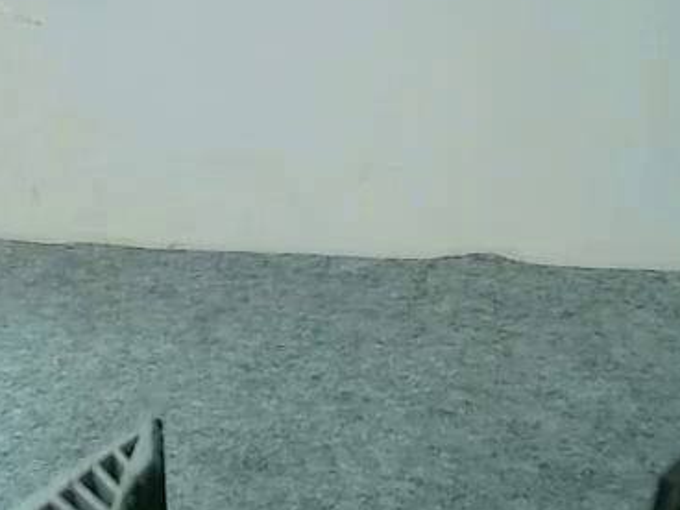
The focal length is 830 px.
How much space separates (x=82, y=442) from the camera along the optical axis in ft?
1.169

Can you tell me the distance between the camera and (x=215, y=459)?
1.118 feet

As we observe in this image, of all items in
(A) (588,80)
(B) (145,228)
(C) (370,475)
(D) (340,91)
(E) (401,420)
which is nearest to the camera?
(C) (370,475)

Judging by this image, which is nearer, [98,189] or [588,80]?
[588,80]

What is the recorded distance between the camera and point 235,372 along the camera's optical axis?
400mm

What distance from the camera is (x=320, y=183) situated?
49.1 cm

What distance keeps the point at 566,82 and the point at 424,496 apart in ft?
0.741

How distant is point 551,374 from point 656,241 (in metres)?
0.119

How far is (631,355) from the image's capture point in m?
0.388

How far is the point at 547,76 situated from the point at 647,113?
50mm

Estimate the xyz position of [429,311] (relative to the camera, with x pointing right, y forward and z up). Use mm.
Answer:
(46, 436, -29)

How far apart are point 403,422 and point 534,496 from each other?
6.5 centimetres

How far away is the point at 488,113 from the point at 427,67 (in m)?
0.040

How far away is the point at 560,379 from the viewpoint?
0.374 meters

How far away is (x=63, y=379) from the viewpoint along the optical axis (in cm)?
40.3

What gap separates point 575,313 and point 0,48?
14.64 inches

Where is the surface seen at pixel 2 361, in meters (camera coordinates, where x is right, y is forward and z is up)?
(-0.178, 0.423, -0.056)

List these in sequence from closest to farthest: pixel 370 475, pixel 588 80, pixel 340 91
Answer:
pixel 370 475 < pixel 588 80 < pixel 340 91

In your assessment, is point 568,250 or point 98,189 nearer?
point 568,250

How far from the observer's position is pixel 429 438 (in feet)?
1.126

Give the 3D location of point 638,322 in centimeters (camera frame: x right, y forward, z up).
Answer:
(14.0, 41.2, -3.2)

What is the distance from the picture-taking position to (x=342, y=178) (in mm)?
486
